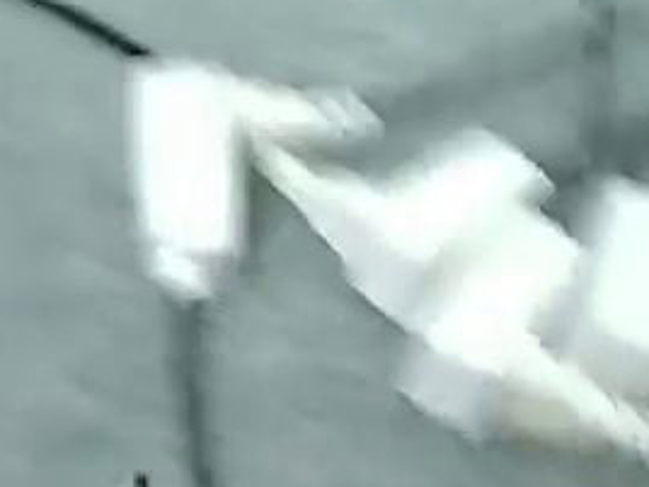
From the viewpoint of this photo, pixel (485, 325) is 8.5 inches away.
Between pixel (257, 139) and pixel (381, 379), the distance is 2.4 inches.
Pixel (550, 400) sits 8.4 inches from the camera.
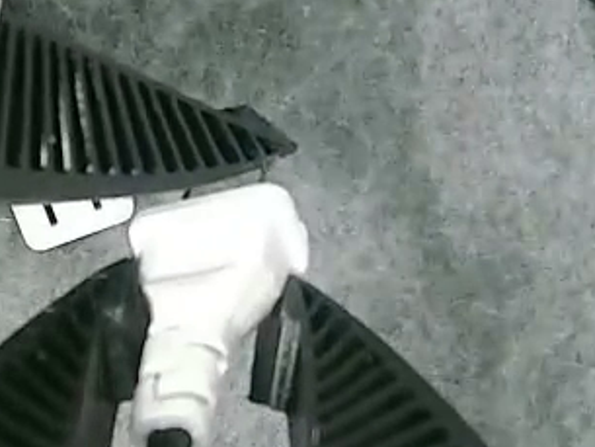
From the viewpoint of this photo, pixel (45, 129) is 5.0 inches away.
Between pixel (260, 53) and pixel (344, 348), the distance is 6.1 inches.
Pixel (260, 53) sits 10.1 inches from the camera.
